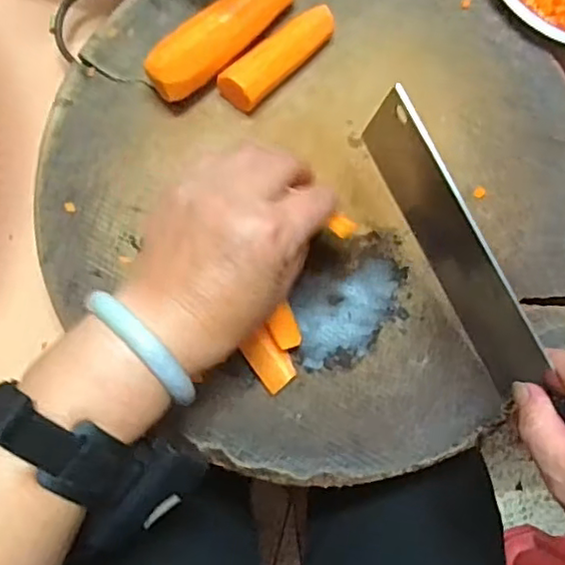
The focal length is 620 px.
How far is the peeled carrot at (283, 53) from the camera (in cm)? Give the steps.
Edges: (226, 101), (328, 8)
Physical span ~ 8.8 cm
Span in the image = sqrt((328 - 226)**2 + (101 - 8)**2) = 138 px
Depth = focal length * physical span / span in the image = 620 * 8.8 / 138 = 39.5 cm
